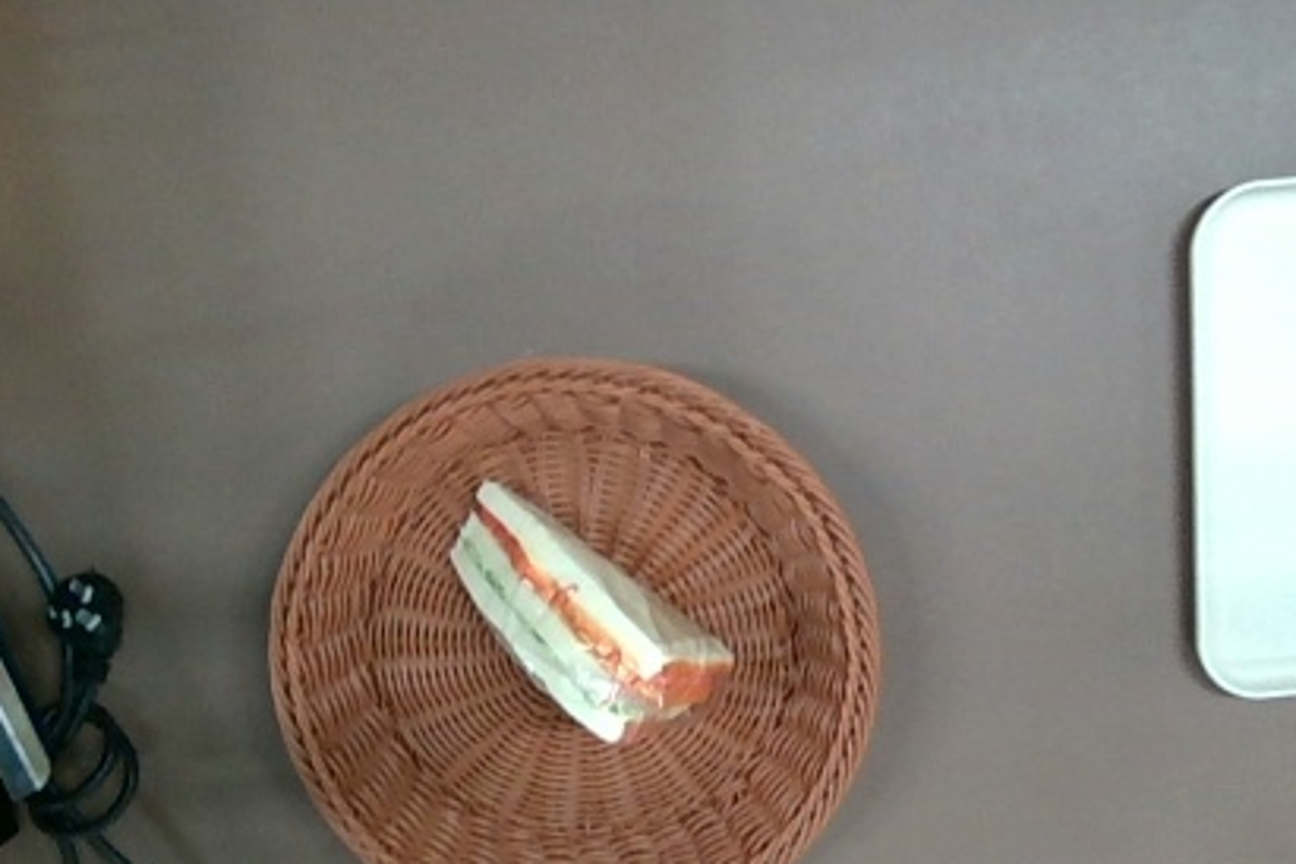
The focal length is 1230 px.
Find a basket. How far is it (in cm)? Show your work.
Position in the image: (531, 830)
Endpoints: (272, 652), (878, 652)
Span in the image = 878 - 272 = 606 px
True span: about 28.9 cm
Depth = focal length * true span / span in the image = 1230 * 28.9 / 606 = 58.7 cm
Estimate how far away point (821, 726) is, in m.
0.606
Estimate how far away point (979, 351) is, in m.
0.616
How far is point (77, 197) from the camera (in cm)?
59.5
